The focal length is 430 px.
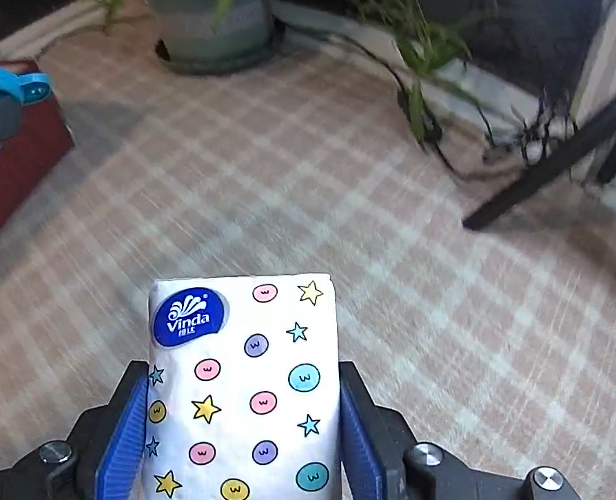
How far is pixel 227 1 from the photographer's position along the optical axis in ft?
0.991

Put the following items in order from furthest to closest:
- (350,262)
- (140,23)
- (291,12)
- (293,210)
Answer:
(140,23)
(291,12)
(293,210)
(350,262)

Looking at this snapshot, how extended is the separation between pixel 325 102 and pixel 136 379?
1.103 ft

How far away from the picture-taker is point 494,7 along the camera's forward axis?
0.960 ft

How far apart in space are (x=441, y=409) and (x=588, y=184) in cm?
25.9

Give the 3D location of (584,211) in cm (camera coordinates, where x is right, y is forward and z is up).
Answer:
(23.8, 30.6, 3.4)

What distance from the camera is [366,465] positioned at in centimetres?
7.7

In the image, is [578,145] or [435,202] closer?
[578,145]

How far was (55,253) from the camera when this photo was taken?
0.277m

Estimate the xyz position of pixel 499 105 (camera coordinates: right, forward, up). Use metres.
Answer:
(0.190, 0.368, 0.139)

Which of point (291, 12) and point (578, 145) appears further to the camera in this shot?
point (291, 12)

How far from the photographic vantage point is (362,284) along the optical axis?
0.865 ft

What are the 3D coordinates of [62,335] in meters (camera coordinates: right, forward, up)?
(-0.157, 0.237, -0.055)

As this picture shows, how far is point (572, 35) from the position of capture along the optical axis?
29.2cm

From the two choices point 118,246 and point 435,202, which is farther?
point 435,202

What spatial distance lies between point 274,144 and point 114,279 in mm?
169

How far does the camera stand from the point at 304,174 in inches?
12.71

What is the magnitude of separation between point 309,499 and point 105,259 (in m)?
0.240

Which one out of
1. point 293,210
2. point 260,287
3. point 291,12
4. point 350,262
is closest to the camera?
point 260,287

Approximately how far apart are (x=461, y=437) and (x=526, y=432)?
0.042 meters

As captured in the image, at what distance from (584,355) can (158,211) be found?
1.044 feet

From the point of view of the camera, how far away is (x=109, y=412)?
0.082 m

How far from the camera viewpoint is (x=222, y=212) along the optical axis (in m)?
0.300
